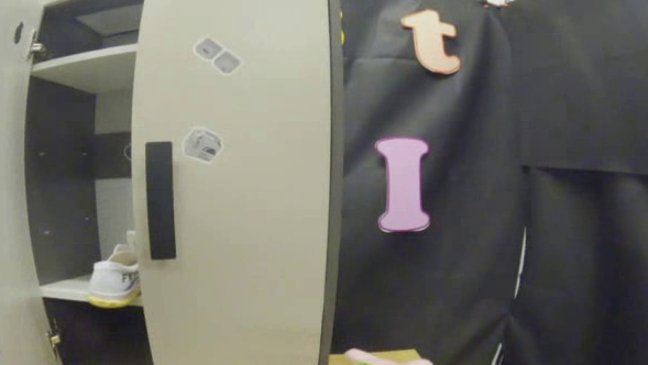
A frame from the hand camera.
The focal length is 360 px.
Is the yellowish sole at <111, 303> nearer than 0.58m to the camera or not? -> Yes
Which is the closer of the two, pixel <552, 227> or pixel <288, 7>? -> Pixel <288, 7>
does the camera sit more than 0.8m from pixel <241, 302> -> No
